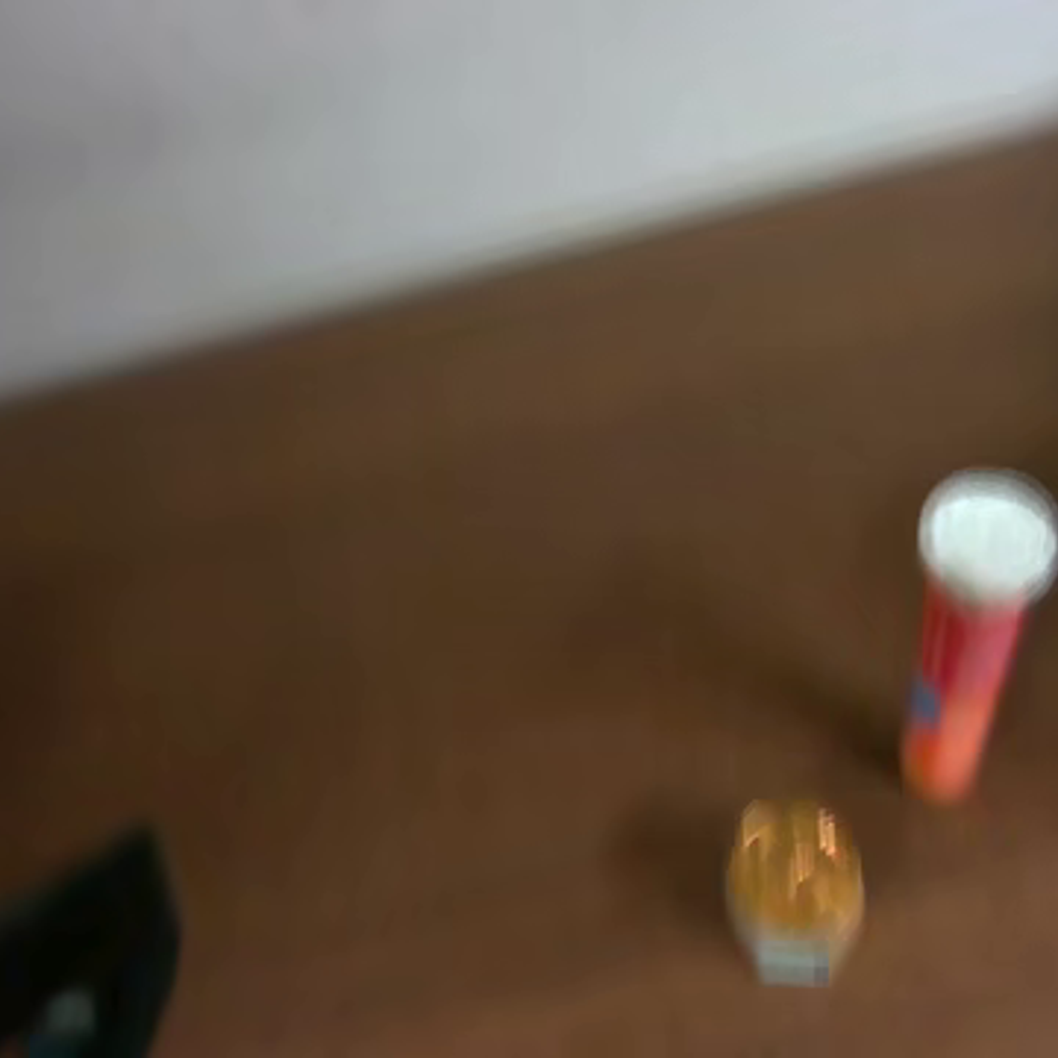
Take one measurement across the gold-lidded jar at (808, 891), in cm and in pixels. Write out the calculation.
True size ≈ 4.1 cm
Endpoints: (727, 891), (862, 891)
Size in pixels = 862 - 727 = 135 px
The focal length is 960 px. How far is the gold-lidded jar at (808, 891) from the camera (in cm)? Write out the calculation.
Depth = focal length · true size / size in pixels = 960 · 4.1 / 135 = 29.2 cm
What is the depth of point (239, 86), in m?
0.502
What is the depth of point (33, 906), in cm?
7.4
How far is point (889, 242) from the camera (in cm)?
57.9
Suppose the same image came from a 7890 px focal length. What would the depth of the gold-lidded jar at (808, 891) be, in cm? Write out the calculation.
Depth = focal length · true size / size in pixels = 7890 · 4.1 / 135 = 239.6 cm
